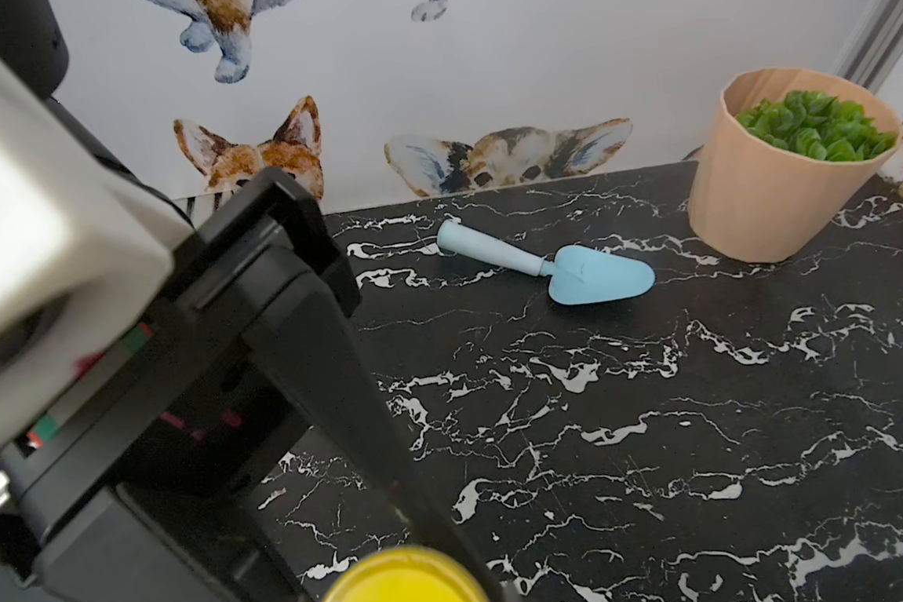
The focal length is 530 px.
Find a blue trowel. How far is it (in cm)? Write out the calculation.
Location: (591, 276)
Edges: (440, 248), (646, 290)
Size in the image = sqrt((646 - 440)**2 + (290 - 248)**2) = 210 px
True size ~ 18.8 cm
Distance from the camera = focal length * true size / size in the image = 530 * 18.8 / 210 = 47.4 cm
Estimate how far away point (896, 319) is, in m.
0.460
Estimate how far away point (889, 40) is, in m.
0.546
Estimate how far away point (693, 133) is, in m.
0.621
